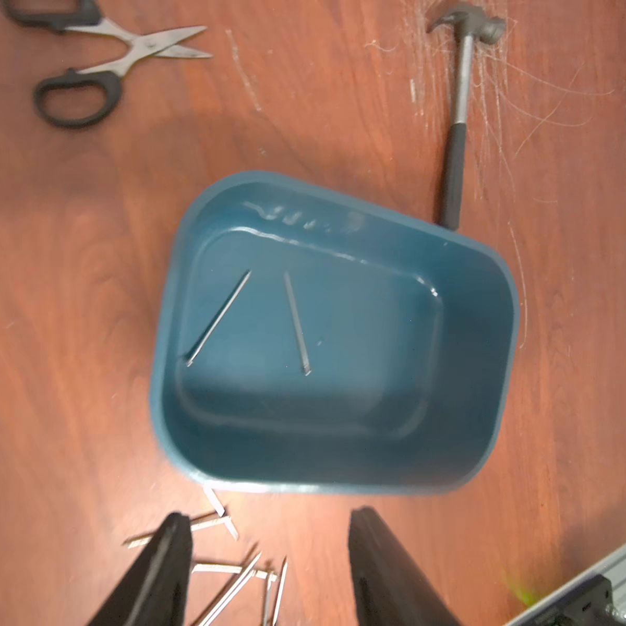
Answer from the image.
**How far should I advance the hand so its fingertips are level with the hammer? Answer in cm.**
29.3

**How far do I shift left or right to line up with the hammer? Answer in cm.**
16.3 right

